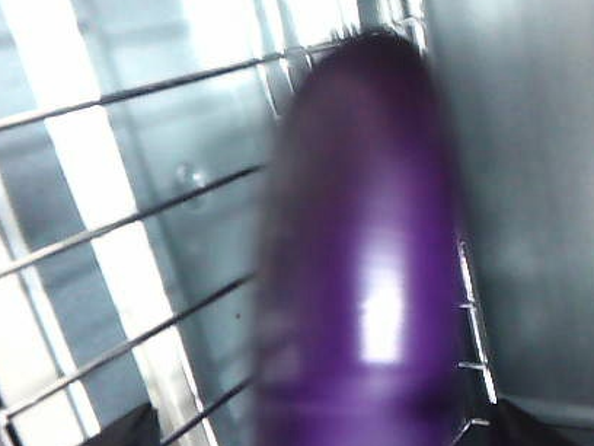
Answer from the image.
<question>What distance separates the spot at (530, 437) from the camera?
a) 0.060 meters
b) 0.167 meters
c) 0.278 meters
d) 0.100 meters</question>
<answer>d</answer>
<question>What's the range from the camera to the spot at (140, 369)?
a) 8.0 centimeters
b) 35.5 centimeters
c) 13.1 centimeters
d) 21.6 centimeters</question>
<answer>d</answer>
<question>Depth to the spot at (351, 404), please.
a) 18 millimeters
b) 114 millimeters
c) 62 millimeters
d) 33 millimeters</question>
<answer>b</answer>
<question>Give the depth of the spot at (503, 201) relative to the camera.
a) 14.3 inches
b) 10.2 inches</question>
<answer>b</answer>
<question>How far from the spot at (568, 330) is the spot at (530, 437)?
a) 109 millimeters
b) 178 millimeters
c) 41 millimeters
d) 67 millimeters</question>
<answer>b</answer>
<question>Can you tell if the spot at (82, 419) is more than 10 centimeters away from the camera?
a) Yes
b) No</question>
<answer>a</answer>
